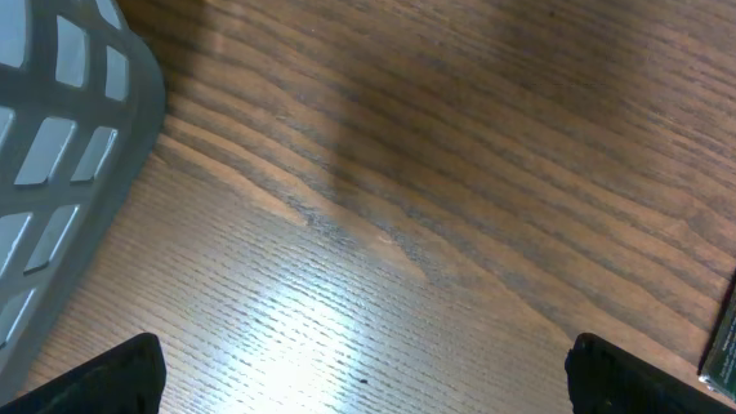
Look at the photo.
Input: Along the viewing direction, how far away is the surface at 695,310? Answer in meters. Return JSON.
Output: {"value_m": 0.183}
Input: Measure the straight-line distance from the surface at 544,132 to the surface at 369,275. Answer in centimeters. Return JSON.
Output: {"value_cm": 10.1}
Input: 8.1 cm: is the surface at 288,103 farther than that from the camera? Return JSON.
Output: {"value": true}
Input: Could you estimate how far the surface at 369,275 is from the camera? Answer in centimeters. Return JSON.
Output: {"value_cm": 19.4}
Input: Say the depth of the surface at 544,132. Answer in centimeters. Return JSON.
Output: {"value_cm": 18.5}
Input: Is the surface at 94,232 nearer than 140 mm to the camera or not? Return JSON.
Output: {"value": false}
